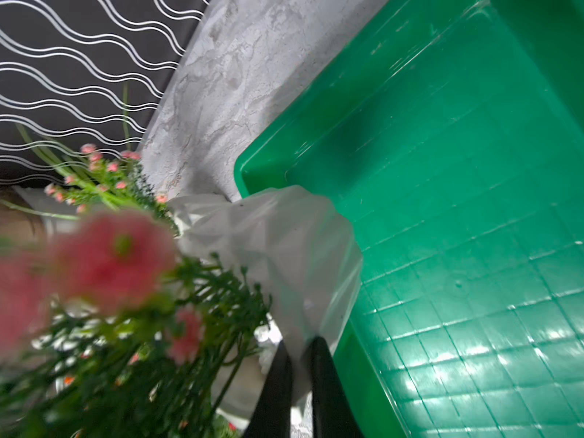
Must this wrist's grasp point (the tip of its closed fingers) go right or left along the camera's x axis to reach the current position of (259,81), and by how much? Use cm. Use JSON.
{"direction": "left", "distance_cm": 4.3}

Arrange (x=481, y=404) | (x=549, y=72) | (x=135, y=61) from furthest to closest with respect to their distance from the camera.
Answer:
(x=135, y=61) → (x=481, y=404) → (x=549, y=72)

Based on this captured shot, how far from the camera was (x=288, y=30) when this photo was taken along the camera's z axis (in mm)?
256

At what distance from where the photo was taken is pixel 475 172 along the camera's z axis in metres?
0.182

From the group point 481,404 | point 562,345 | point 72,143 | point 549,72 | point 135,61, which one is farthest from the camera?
point 72,143

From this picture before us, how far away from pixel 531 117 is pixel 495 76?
0.036 m

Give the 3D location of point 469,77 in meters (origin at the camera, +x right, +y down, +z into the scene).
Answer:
(0.133, -0.098, 0.175)

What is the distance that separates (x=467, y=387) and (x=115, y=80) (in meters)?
0.555

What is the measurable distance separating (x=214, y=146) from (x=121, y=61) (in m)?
0.180

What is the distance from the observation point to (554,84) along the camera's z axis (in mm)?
145

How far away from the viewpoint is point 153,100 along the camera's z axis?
0.431 metres

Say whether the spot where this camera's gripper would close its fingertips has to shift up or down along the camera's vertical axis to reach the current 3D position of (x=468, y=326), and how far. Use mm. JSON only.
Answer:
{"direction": "down", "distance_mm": 34}

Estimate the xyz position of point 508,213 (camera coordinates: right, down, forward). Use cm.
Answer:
(16.1, -0.4, 17.4)

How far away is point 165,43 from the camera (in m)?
0.363

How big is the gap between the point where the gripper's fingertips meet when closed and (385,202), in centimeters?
16.4

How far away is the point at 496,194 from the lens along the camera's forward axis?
176 millimetres

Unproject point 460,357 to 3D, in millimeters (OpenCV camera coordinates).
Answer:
(144, 110, 203)

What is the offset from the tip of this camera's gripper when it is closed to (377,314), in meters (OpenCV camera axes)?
(0.079, 0.039, 0.143)

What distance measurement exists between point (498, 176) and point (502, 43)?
85 millimetres

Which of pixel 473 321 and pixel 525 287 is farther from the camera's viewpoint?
pixel 473 321

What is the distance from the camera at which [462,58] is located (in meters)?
0.175

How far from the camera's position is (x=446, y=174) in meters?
0.193

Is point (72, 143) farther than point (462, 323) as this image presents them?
Yes

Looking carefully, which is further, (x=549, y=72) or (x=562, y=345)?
(x=562, y=345)

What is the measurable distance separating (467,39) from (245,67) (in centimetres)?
22.7

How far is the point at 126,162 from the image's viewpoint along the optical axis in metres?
0.247

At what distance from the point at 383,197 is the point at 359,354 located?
0.148 m
